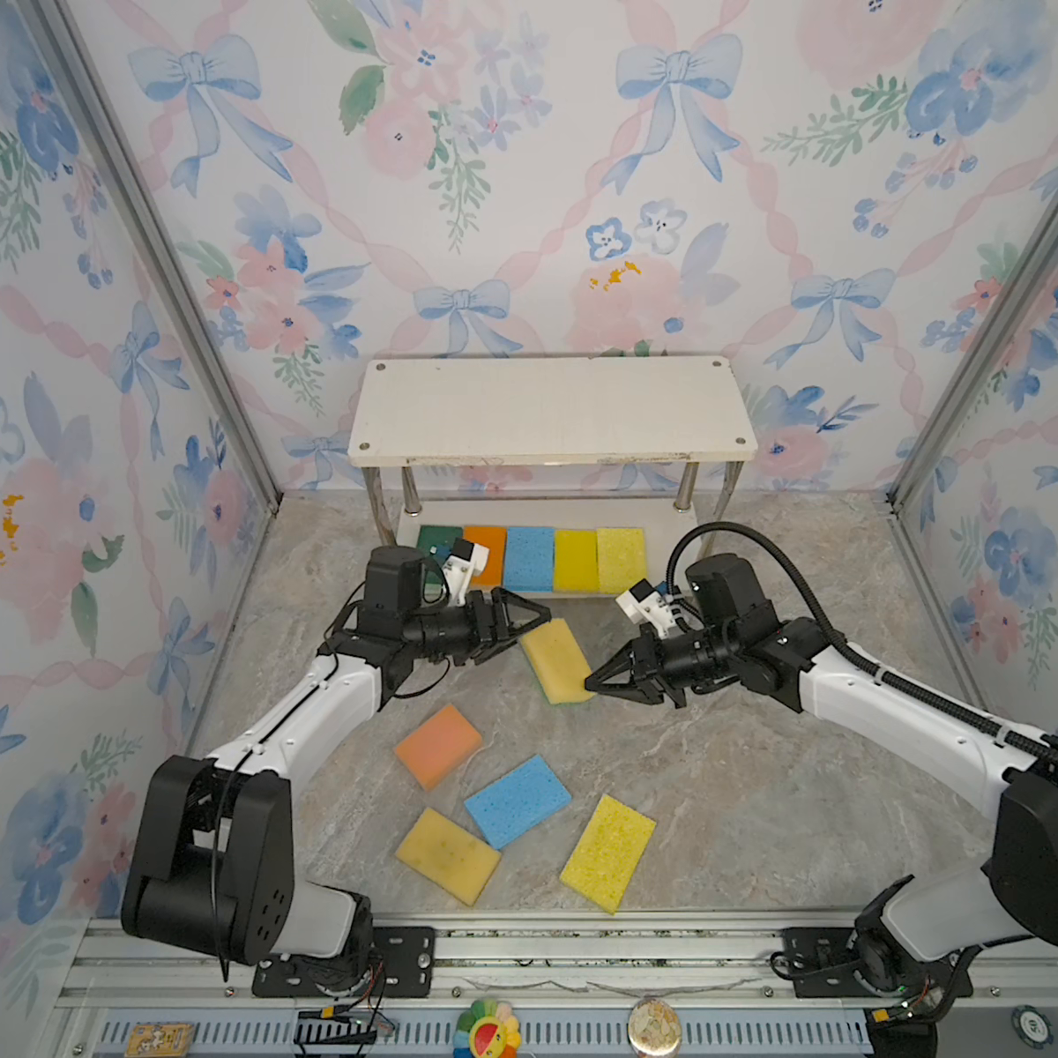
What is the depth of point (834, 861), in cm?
83.0
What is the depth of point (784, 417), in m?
1.134
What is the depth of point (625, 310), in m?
0.994
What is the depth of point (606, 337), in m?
1.024
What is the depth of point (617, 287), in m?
0.963
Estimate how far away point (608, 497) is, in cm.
124.1
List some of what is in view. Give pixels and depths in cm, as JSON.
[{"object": "yellow sponge", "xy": [604, 864], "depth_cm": 81.4}, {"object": "peach pink sponge", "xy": [436, 748], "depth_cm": 90.9}, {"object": "small yellow patterned card", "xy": [142, 1037], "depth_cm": 70.1}, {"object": "yellow orange sponge", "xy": [453, 859], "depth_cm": 81.3}]
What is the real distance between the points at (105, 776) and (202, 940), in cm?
49.3
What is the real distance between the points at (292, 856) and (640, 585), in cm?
47.6
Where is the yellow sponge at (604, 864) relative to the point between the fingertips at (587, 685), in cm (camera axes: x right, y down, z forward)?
2.3, 23.0, 4.4
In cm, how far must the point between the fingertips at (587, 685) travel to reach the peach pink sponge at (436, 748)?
26.9
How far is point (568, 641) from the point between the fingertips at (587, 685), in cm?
6.3
